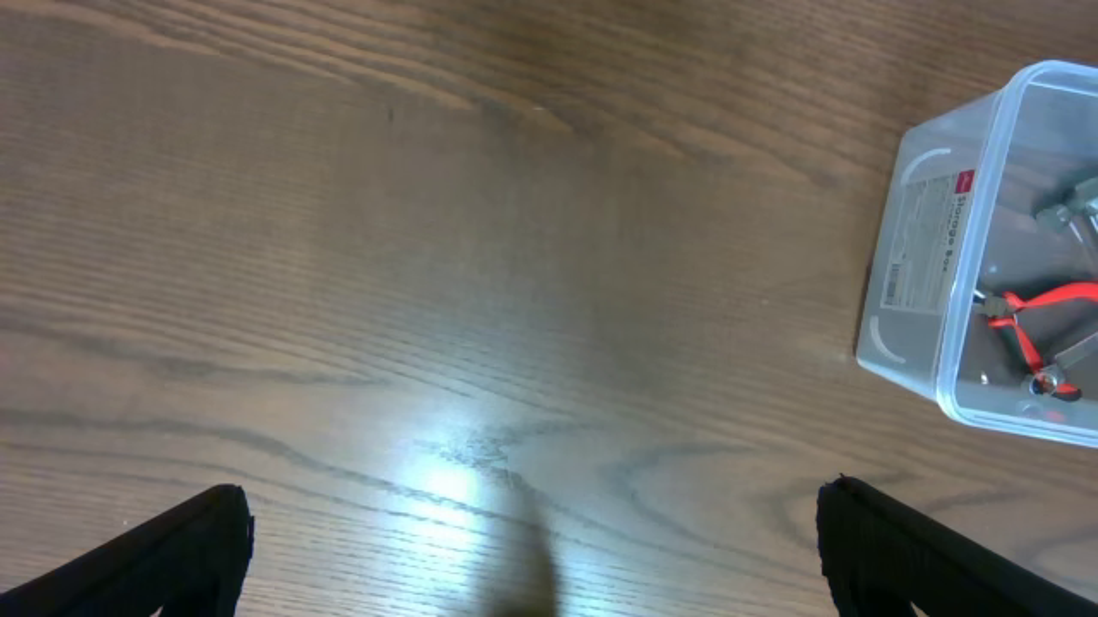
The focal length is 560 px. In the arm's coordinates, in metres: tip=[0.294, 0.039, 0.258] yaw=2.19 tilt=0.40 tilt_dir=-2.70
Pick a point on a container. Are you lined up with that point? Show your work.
Container: at (992, 161)
Where the gripper would land: (520, 339)
Gap right in the image ≈ 0.235 m
Gap up in the image ≈ 0.103 m
Image right, in the arm's axes = (cos(yaw), sin(yaw)) = (cos(2.19), sin(2.19)) = (-0.580, 0.814)
Image up, in the arm's axes = (-sin(yaw), cos(yaw)) = (-0.814, -0.580)
Move = gap right × image right + gap up × image up = 0.235 × (-0.580, 0.814) + 0.103 × (-0.814, -0.580) = (-0.220, 0.132) m
Target = tip + move = (0.294, 0.039) + (-0.220, 0.132) = (0.074, 0.171) m
Distance to move = √((-0.220)² + 0.132²) = 0.257 m
Lined up (within 0.02 m)? 0.257 ≥ 0.02, so no
